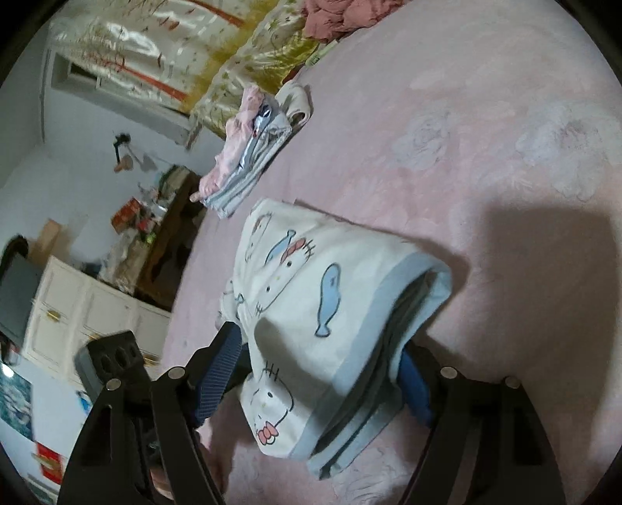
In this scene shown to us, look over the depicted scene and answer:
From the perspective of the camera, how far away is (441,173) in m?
0.122

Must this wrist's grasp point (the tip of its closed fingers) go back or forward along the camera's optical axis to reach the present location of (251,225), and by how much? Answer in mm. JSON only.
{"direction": "forward", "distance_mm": 87}

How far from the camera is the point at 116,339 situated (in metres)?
0.154

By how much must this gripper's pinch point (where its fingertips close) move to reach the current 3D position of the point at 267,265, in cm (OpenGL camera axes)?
(-3.1, 3.5, -3.1)

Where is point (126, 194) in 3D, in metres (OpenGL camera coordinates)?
(-1.568, 0.581, -1.528)

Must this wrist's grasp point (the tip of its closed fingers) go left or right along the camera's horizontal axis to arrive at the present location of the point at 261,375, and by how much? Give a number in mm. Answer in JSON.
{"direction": "left", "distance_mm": 29}

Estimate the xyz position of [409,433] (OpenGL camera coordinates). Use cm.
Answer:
(4.5, -7.8, -8.2)

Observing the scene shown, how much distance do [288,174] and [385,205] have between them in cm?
21.8

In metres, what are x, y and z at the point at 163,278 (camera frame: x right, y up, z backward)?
(-0.892, -0.099, -1.253)

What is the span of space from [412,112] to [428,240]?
13.1cm

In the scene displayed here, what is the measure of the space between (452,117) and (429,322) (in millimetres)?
143

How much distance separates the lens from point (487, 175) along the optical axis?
0.312 feet

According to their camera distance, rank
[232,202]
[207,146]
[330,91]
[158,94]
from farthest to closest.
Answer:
[207,146] → [158,94] → [232,202] → [330,91]

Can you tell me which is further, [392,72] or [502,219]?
[392,72]

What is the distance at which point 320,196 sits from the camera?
230 mm

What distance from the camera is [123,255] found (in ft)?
3.453

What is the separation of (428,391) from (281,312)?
81mm

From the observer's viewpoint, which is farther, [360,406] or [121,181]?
[121,181]

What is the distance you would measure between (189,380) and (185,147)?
168.8cm

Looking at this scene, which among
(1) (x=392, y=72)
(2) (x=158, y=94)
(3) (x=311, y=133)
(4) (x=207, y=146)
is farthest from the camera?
(4) (x=207, y=146)

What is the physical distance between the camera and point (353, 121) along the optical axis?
0.798 feet

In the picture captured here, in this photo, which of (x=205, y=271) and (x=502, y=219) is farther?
(x=205, y=271)

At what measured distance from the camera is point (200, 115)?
984 mm

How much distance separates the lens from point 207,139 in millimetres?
1273

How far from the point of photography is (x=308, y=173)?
10.96 inches

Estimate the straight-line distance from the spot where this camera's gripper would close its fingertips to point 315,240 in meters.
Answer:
0.049

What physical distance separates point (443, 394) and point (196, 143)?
167.5 centimetres
